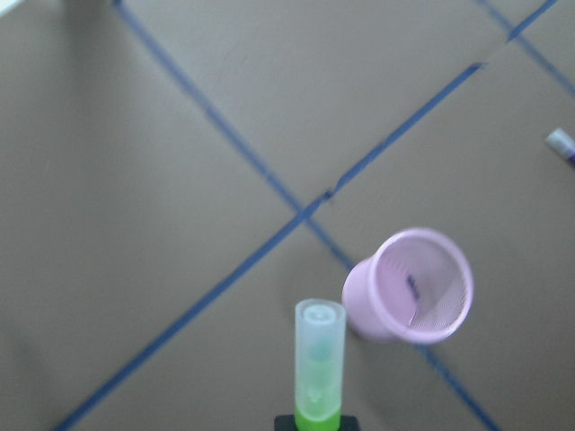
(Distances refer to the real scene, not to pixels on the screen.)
> If I drew a straight line from the spot at pixel 355,333 to the spot at pixel 365,297, how long would it be?
Around 8.1cm.
> If you stretched a string from the spot at pixel 546,122 straight to the spot at pixel 79,253, how long would it be?
Looks like 57.4cm.
> what depth is the spot at pixel 355,333 at
I'd estimate 42.2cm.
> Give me the range from the camera to the spot at pixel 150,196.
Close to 44.0cm.
> depth from camera for the spot at pixel 365,297
About 35.7cm.
> checking depth order, the spot at pixel 79,253 or the spot at pixel 433,84 nearer the camera?
It looks like the spot at pixel 79,253 is nearer.
> If you stretched a string from the spot at pixel 150,196 straight to the spot at pixel 327,199, how long would it be?
Roughly 19.0cm in a straight line.
> Which is further off, the spot at pixel 546,122 or the spot at pixel 327,199?
It would be the spot at pixel 546,122.
